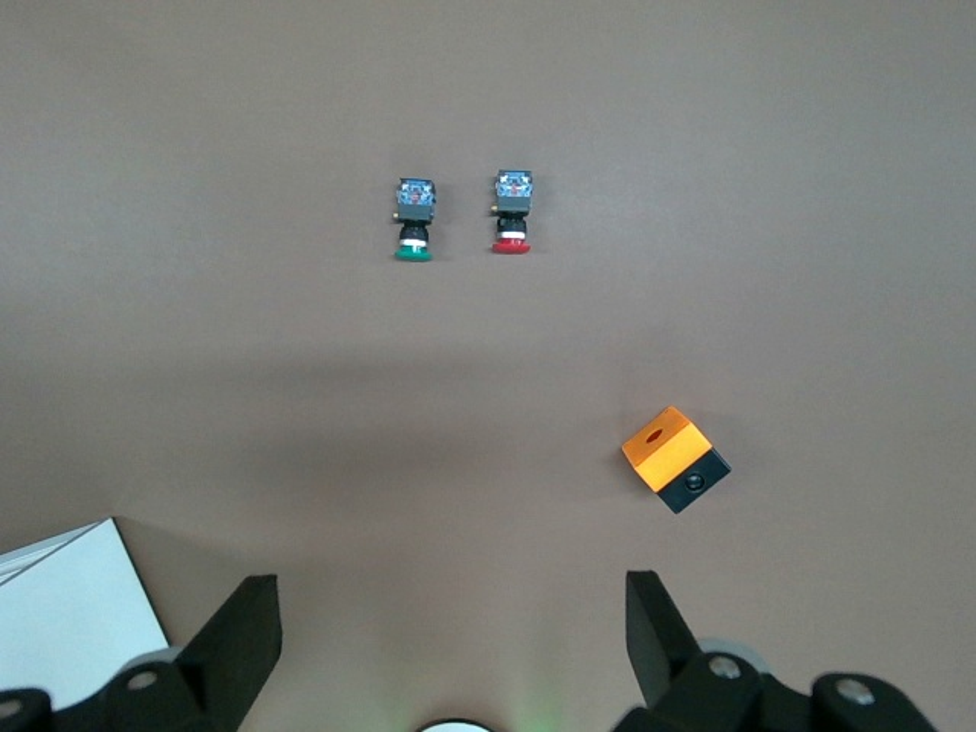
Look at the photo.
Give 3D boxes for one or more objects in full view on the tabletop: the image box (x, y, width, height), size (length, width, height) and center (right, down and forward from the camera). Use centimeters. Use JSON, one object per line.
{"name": "orange and black block", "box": [622, 406, 108, 108], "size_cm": [7.4, 7.1, 7.7], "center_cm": [18.9, 9.1, 60.9]}
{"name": "small electronic component", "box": [393, 178, 43, 84], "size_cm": [7.9, 3.8, 2.6], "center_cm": [-7.4, -14.8, 60.4]}

